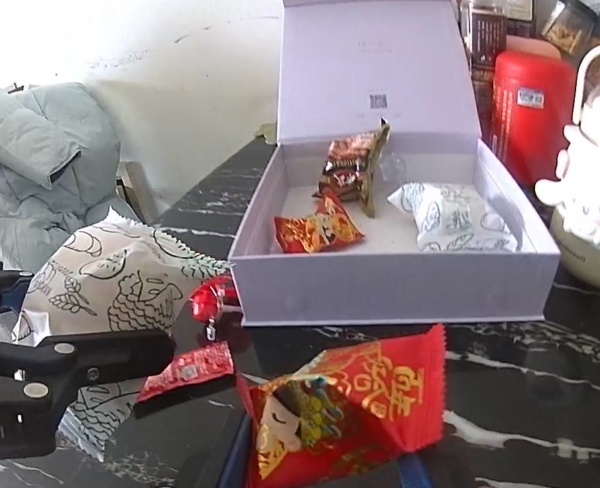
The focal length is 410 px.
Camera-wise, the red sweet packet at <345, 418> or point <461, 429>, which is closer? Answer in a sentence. In this photo, of the red sweet packet at <345, 418> and point <461, 429>, the one closer to the camera is the red sweet packet at <345, 418>.
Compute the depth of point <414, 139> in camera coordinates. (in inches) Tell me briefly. Looking through the camera, point <414, 139> is about 16.6 in away.
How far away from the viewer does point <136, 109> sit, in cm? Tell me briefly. In camera coordinates, point <136, 109> has a depth of 87.0 cm.
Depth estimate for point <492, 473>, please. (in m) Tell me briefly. Point <492, 473> is at a depth of 0.172 m.
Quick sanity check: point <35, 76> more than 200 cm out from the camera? nope
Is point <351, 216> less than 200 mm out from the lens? nope
